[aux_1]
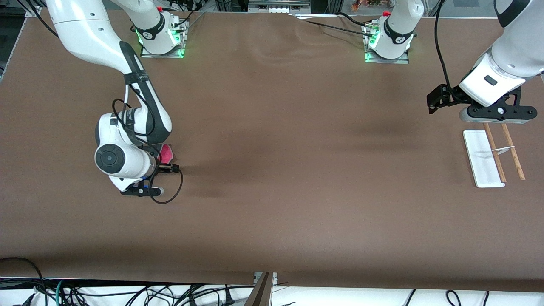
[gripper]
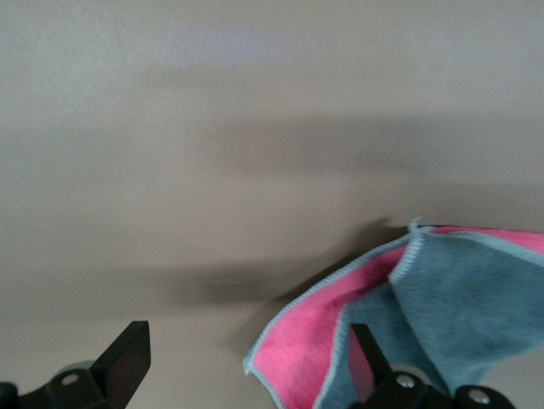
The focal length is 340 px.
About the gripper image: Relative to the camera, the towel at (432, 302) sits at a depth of 19.8 cm.
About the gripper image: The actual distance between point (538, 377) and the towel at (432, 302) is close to 14.4 cm.
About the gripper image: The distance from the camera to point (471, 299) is 20.1 cm.
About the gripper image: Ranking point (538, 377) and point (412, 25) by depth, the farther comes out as point (538, 377).
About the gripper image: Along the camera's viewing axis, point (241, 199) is 20.3 cm out.
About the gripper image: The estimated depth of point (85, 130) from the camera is 18.7 cm.
